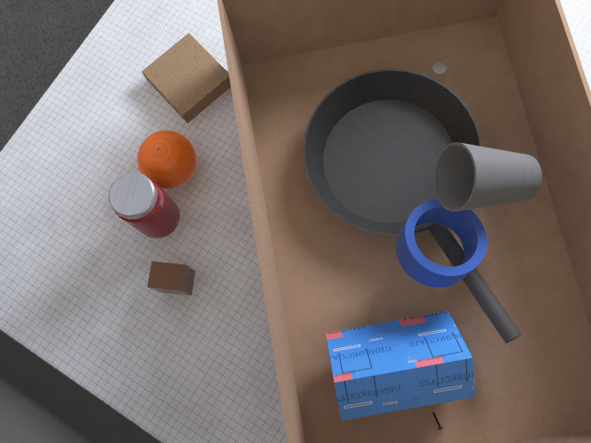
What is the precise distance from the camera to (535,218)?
78.2cm

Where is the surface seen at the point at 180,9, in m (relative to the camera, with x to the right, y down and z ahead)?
(-0.181, -0.334, 0.904)

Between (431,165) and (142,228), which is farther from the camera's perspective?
(431,165)

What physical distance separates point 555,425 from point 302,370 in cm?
32.3

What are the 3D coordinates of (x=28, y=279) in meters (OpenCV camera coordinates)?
(-0.379, 0.082, 0.813)

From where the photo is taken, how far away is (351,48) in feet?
2.835

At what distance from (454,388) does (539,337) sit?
16.4cm

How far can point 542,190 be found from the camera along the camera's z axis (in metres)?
0.791

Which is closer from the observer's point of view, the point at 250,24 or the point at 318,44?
the point at 250,24

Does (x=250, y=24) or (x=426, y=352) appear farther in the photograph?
(x=250, y=24)

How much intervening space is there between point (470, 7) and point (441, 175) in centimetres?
29.3

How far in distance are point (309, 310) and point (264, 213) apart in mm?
144

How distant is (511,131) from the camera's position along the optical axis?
81.5 centimetres

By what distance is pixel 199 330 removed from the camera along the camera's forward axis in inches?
30.66

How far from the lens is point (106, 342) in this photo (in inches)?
30.83

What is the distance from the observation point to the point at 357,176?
0.810 meters

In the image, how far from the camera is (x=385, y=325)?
718 mm
